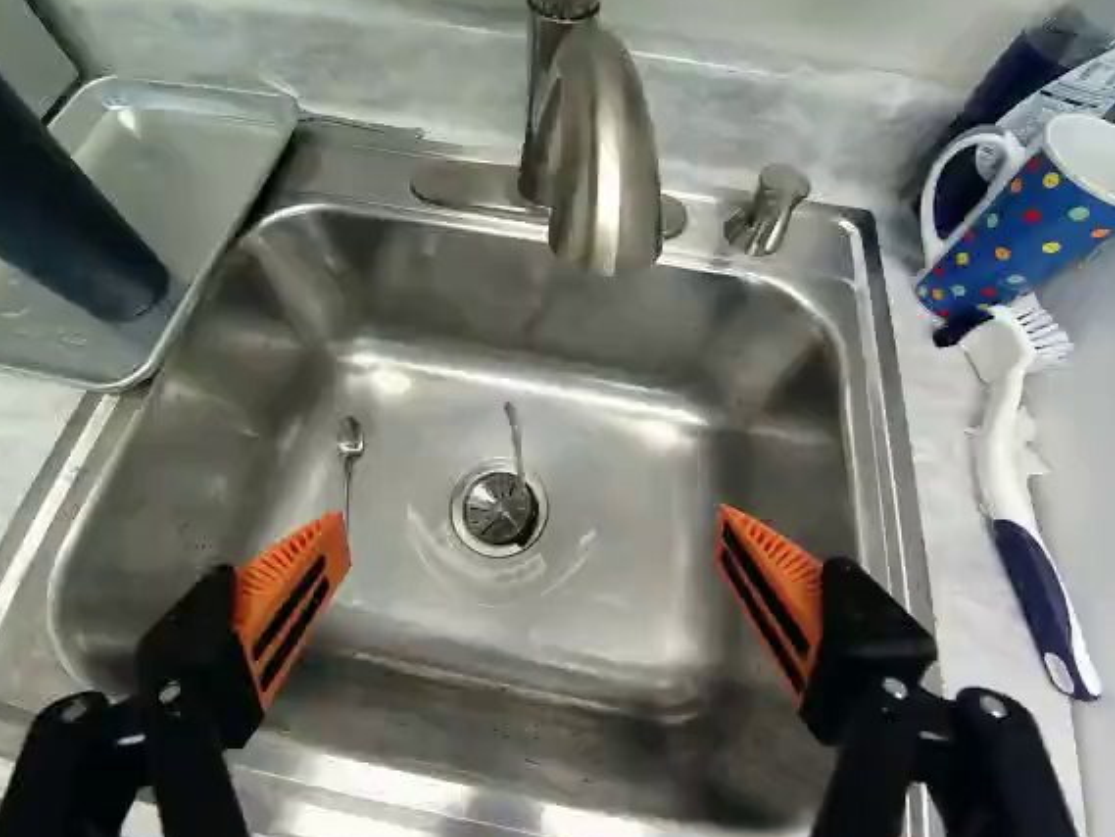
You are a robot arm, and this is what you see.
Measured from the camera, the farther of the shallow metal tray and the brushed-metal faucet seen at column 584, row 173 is the shallow metal tray.
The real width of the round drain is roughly 111 mm.
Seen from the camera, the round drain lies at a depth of 548 mm.
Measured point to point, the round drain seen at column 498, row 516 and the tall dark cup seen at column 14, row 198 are 463 mm apart.
